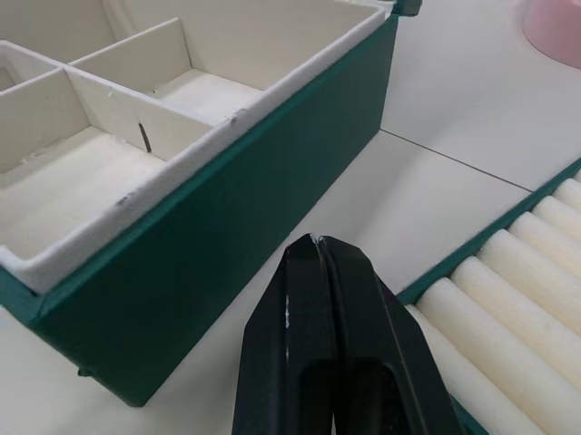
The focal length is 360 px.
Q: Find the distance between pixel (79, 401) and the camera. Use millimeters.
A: About 104 millimeters
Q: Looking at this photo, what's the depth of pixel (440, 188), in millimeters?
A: About 164 millimeters
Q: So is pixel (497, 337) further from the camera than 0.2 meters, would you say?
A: Nope
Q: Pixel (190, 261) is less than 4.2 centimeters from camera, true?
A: Nope
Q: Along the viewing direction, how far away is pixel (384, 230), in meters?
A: About 0.148 meters
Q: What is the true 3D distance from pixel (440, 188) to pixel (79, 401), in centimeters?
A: About 16.1 centimeters
